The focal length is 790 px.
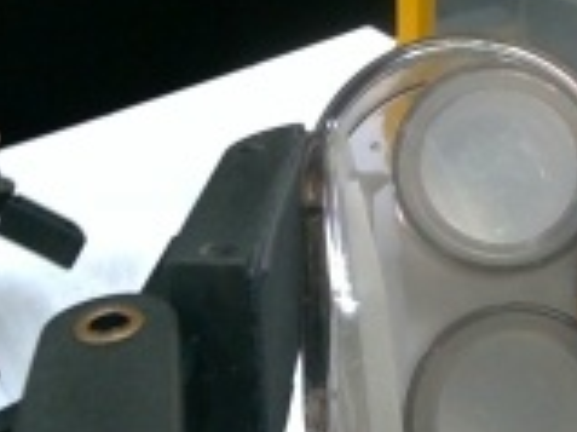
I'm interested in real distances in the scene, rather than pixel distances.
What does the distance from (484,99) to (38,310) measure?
0.398m

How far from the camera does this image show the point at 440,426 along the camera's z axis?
0.079 metres

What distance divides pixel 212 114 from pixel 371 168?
1.715 feet

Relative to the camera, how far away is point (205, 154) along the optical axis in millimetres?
556

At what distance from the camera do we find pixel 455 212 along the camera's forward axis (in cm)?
8.3

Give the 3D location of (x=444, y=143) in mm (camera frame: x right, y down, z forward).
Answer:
(17, -8, 85)

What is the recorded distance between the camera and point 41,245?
0.407m

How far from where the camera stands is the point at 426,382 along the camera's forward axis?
8.0 cm

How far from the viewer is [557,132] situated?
84 millimetres

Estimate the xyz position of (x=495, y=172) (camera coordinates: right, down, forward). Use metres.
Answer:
(0.023, -0.005, 0.084)

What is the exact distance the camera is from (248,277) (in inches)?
2.63

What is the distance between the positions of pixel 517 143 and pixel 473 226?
0.036 ft

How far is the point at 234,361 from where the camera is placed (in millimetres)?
69
